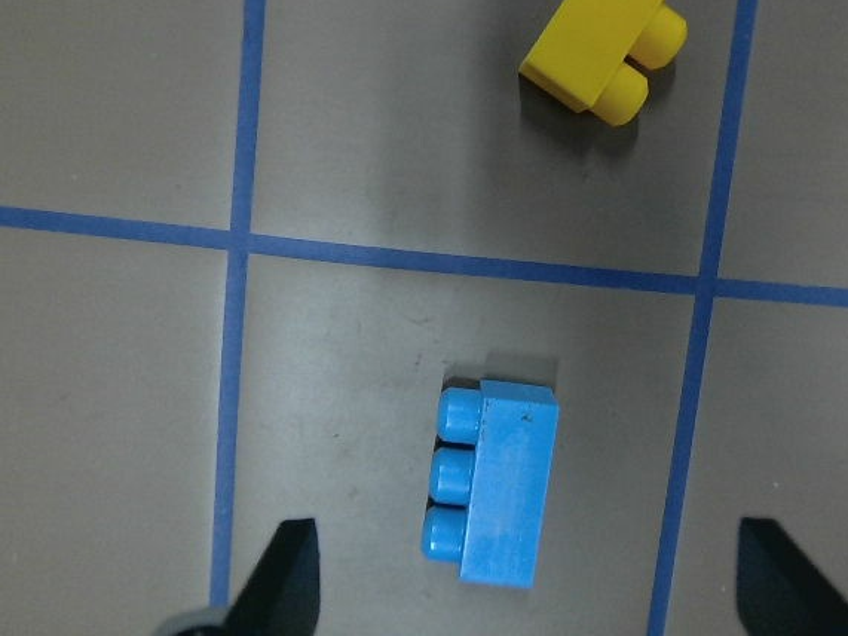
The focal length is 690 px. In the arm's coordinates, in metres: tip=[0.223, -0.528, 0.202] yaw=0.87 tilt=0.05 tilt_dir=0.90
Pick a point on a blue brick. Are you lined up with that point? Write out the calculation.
Blue brick: pixel (499, 424)
Going straight down, the gripper lands at: (487, 350)
Offset right in the picture: about 0.004 m
Offset up in the picture: about -0.029 m
Picture right, in the arm's axes = (cos(yaw), sin(yaw)) = (cos(0.87), sin(0.87)) = (0.645, 0.764)
Picture up, in the arm's axes = (-sin(yaw), cos(yaw)) = (-0.764, 0.645)
Move = offset right * picture right + offset up * picture up = 0.004 * (0.645, 0.764) + (-0.029) * (-0.764, 0.645) = (0.025, -0.016) m
Goal = tip + move = (0.223, -0.528) + (0.025, -0.016) = (0.248, -0.544) m
Distance to move = sqrt(0.025^2 + (-0.016)^2) = 0.030 m
Lined up (within 0.02 m)? 0.030 >= 0.02, so no
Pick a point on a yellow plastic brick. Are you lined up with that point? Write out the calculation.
Yellow plastic brick: pixel (612, 18)
Going straight down, the gripper lands at: (487, 350)
Offset right in the picture: about 0.057 m
Offset up in the picture: about 0.157 m
Picture right, in the arm's axes = (cos(yaw), sin(yaw)) = (cos(0.87), sin(0.87)) = (0.645, 0.764)
Picture up, in the arm's axes = (-sin(yaw), cos(yaw)) = (-0.764, 0.645)
Move = offset right * picture right + offset up * picture up = 0.057 * (0.645, 0.764) + 0.157 * (-0.764, 0.645) = (-0.083, 0.145) m
Goal = tip + move = (0.223, -0.528) + (-0.083, 0.145) = (0.140, -0.383) m
Distance to move = sqrt((-0.083)^2 + 0.145^2) = 0.167 m
Lined up (within 0.02 m)? 0.167 >= 0.02, so no
